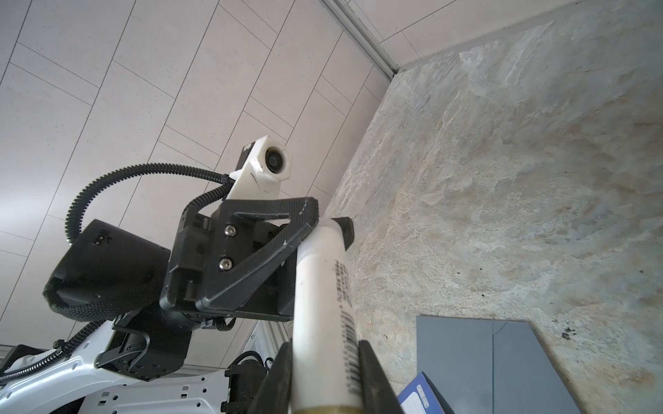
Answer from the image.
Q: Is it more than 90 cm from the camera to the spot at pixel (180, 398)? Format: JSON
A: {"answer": false}
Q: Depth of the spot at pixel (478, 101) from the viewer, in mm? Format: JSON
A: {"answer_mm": 401}
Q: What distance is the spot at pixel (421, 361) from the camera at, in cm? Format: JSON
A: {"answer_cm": 31.7}
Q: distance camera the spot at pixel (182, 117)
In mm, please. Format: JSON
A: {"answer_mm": 541}
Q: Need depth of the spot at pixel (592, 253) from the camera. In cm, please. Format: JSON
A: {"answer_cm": 23.1}
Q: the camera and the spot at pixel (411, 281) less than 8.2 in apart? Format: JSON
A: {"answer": false}
